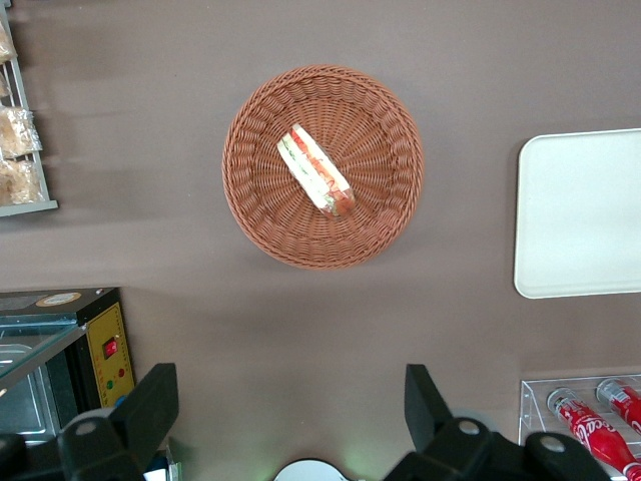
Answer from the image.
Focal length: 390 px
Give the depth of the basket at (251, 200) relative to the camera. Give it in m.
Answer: 0.60 m
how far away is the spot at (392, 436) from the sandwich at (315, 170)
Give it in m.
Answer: 0.52 m
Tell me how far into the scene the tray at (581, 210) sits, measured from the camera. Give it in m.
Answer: 0.62 m
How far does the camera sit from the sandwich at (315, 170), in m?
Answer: 0.52 m
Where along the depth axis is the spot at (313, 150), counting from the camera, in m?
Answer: 0.54 m
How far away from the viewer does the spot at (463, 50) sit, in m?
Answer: 0.58 m
